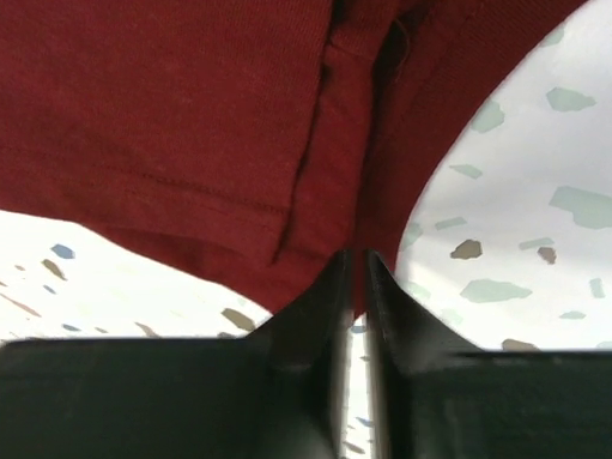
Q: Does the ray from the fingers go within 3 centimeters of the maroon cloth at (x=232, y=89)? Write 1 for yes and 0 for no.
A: 0
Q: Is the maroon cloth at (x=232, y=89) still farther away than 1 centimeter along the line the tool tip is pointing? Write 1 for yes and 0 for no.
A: 1
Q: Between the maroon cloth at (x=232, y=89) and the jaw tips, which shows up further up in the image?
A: the maroon cloth at (x=232, y=89)
